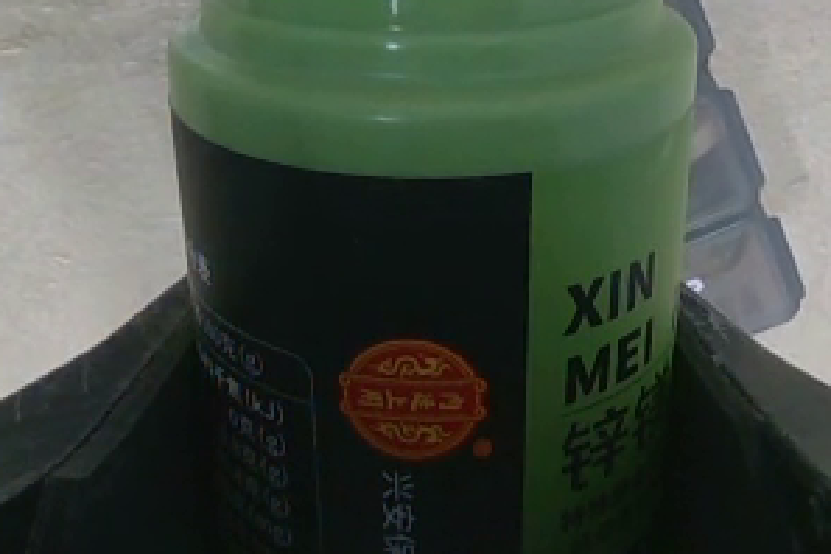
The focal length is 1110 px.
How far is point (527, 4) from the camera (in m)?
0.08
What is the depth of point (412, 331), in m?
0.09
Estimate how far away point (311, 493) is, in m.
0.10
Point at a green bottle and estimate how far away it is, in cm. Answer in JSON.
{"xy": [437, 62], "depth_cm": 8.4}
